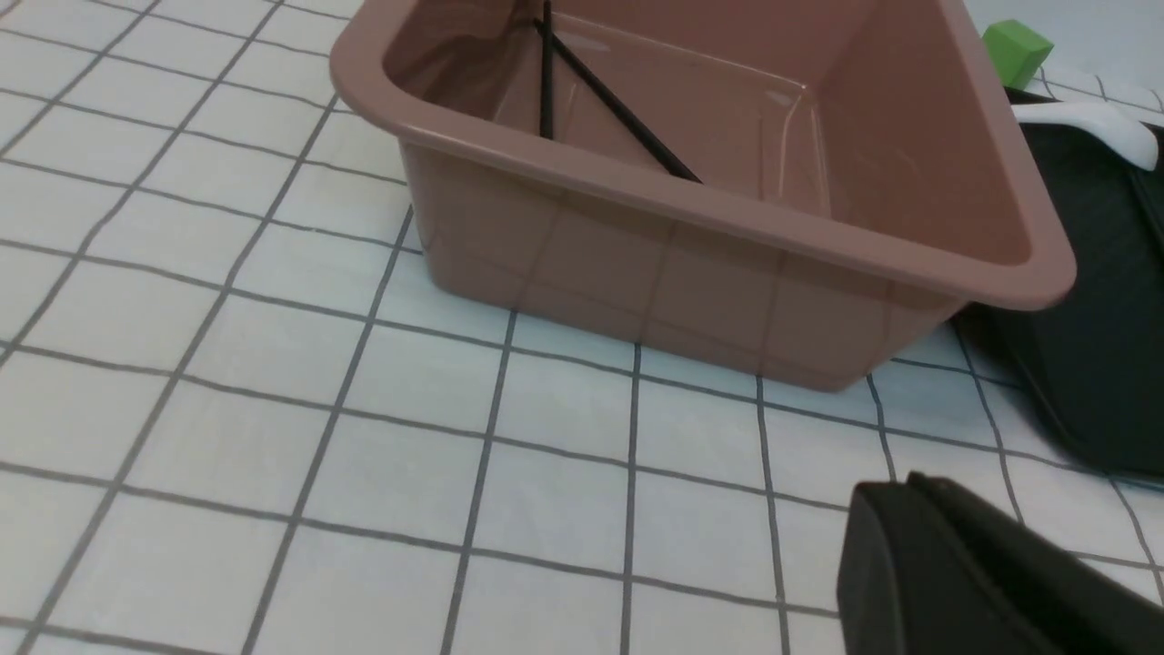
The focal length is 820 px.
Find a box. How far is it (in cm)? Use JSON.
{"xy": [727, 274], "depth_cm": 25.7}
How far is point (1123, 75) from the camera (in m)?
0.623
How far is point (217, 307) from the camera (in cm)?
27.1
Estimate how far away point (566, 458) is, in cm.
26.2
